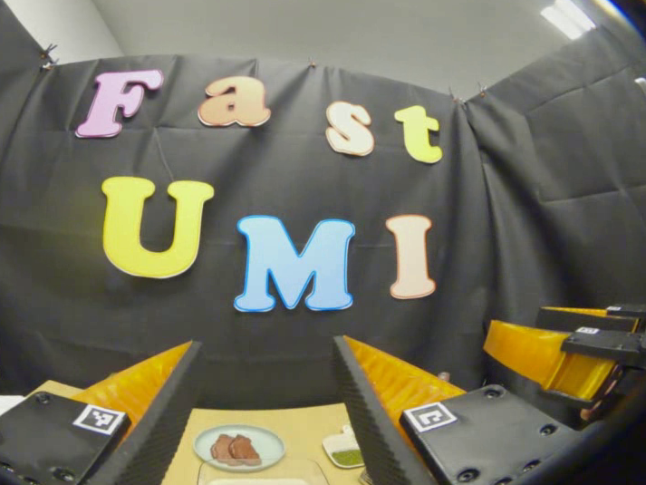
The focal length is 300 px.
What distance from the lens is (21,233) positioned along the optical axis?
1.844 feet

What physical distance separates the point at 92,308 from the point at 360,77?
135.1 centimetres

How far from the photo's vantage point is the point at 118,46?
1646mm

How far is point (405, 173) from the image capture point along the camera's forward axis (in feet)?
3.171

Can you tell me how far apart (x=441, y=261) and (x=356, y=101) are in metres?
0.709

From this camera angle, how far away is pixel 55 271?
0.617 m

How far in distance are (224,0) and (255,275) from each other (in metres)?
2.320

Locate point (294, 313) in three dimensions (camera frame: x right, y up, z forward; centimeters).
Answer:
(-7.9, -24.5, 85.8)

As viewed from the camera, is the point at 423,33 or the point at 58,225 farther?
the point at 423,33

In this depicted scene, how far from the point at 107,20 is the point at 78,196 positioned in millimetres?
2439

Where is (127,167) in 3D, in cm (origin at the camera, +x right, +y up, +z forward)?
(-62.1, 26.9, 74.4)

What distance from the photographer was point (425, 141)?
939 mm

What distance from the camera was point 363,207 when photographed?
0.936 meters

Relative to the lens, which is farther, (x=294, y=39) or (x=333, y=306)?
(x=294, y=39)

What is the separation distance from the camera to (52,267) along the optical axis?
24.10 inches

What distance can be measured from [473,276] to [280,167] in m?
0.715

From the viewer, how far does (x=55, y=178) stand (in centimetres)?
63.4

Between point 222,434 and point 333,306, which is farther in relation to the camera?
point 333,306

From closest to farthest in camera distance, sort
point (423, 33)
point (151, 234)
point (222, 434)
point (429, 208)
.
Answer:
1. point (222, 434)
2. point (151, 234)
3. point (429, 208)
4. point (423, 33)

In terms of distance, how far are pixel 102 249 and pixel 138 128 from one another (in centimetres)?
48.9

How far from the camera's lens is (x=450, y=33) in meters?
1.573

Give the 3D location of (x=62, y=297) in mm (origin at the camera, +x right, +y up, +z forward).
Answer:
(-789, -229, 621)

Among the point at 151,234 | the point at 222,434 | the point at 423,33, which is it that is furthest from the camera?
the point at 423,33
